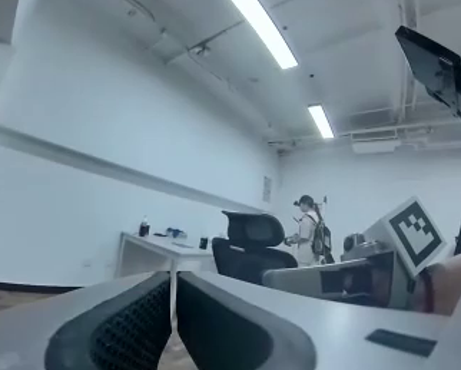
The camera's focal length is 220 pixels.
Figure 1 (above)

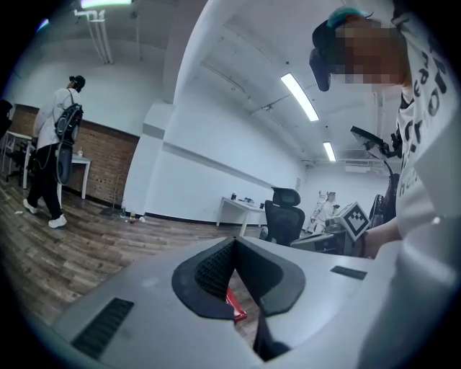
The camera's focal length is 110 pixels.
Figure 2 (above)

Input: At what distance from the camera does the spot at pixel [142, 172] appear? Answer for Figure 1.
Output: 2.38 metres
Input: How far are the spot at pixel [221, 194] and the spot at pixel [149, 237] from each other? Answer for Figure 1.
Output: 1.59 metres
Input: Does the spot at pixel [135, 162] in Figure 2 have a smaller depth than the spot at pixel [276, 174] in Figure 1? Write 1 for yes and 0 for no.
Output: 1
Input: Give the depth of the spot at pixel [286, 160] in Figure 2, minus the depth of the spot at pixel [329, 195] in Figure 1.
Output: -1.23 metres
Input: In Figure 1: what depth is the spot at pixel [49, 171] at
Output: 1.57 metres
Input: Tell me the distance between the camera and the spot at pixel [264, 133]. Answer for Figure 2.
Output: 3.00 metres
